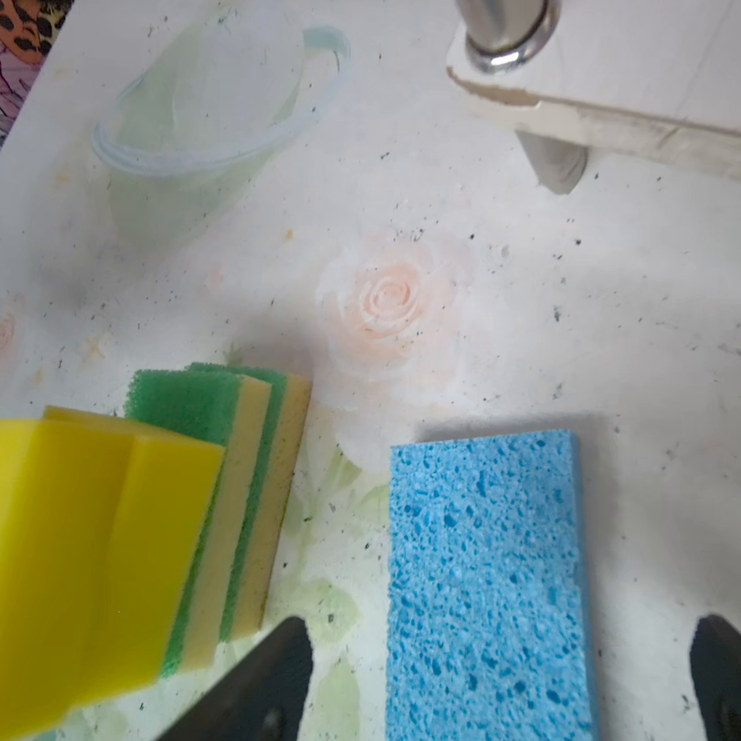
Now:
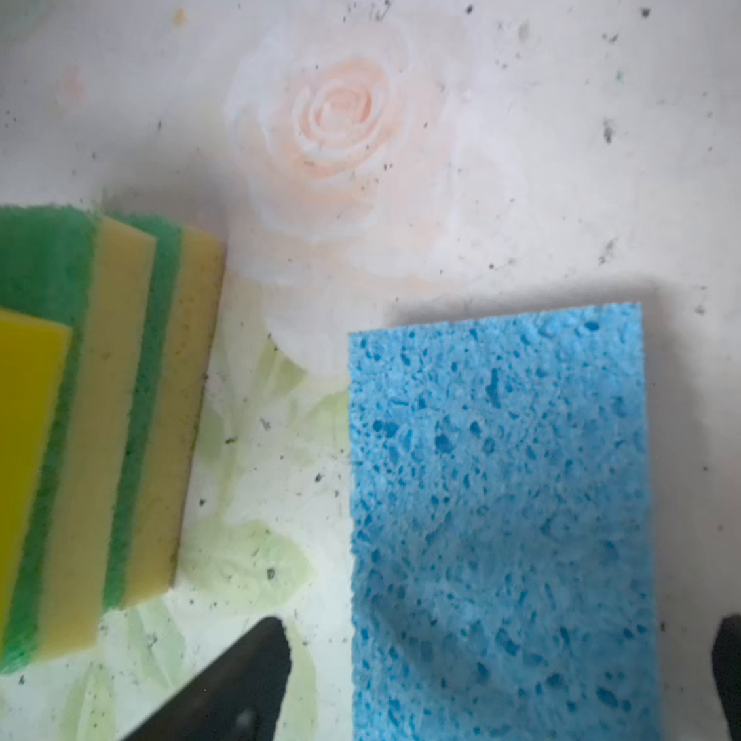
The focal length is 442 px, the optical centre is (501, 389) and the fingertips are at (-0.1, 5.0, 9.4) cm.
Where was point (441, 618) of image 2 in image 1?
[446, 643]
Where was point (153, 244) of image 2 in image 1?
[270, 388]
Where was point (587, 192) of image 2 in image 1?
[544, 352]
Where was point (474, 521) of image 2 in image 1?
[467, 573]
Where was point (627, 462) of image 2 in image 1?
[563, 532]
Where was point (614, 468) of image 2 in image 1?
[555, 536]
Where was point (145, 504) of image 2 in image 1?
[249, 564]
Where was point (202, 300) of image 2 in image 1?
[295, 421]
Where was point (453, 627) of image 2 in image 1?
[453, 649]
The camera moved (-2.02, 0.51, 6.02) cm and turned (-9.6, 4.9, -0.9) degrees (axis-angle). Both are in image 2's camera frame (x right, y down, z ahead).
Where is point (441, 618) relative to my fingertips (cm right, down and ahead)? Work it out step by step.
Match in image 1: (446, 643)
Lens distortion: small, but non-square pixels can throw off triangulation
Depth by eye: about 10.8 cm
Right of the camera: about -1.5 cm
Down from the camera: about 5.2 cm
From the fingertips = (right, down, depth) - fingertips = (-1.5, 5.2, 10.8) - (-0.1, 5.0, 9.4) = (-1.4, 0.2, 1.4) cm
Between the fingers? maybe
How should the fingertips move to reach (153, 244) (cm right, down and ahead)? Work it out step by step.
Match in image 1: (270, 388)
Lens distortion: small
Corrected for the turn = (270, 388) rotated by (9.6, -4.9, 0.9) degrees = (216, 307)
Shift in x = 216 - 153 = 63 px
Pixels from centre = 216 - 501 = -285 px
Depth = (focal length * move right - pixels from centre * move ahead) / shift = (442 * (-2.02) - (-285) * 6.02) / 63 = (-892.84 - (-1715.7)) / 63 = 822.86 / 63 = 13.1 cm
Right of the camera: about -10.3 cm
Down from the camera: about -4.1 cm
From the fingertips = (right, down, depth) - fingertips = (-10.3, -4.1, 13.1) - (-0.1, 5.0, 9.4) = (-10.2, -9.1, 3.7) cm
Between the fingers? no
